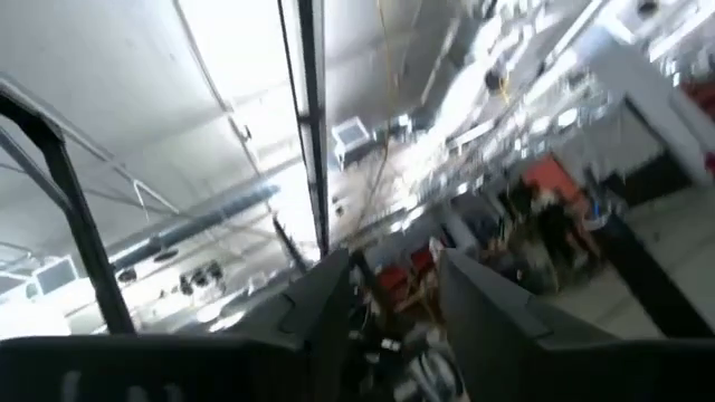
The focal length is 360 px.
1. Let me know the depth of the point at (x=520, y=248). In metres, please.
3.80 m
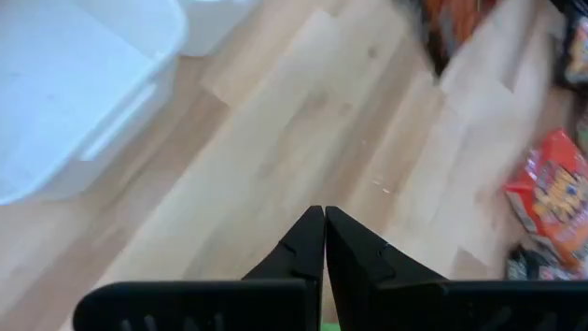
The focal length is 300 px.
2. Let me know the depth of the point at (x=213, y=74). In metres, please.
0.26 m
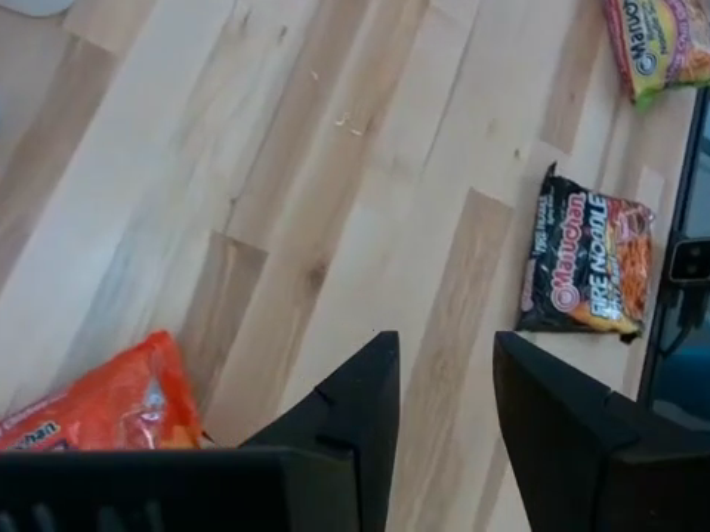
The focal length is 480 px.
3. Let me know the depth of the point at (x=5, y=124). In metres, please.
0.31 m
